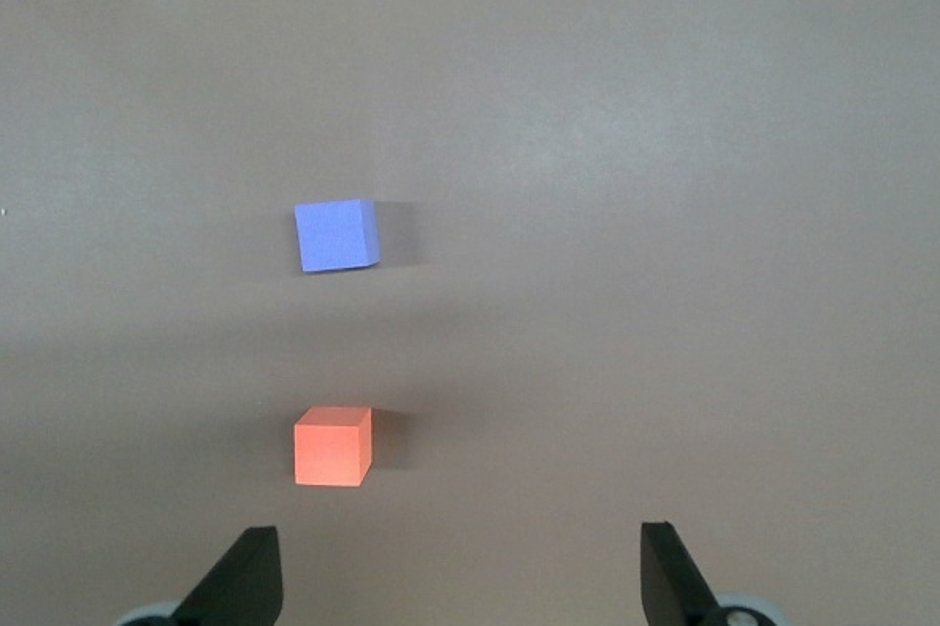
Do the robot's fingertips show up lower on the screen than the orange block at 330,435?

yes

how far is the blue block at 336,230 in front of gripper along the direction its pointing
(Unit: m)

0.40 metres

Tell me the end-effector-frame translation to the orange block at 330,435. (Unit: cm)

left 15 centimetres, down 10 centimetres, forward 41 centimetres

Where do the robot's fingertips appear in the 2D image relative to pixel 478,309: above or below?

below

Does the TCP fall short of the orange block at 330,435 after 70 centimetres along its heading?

no

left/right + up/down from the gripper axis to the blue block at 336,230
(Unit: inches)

left 5 inches, up 3 inches

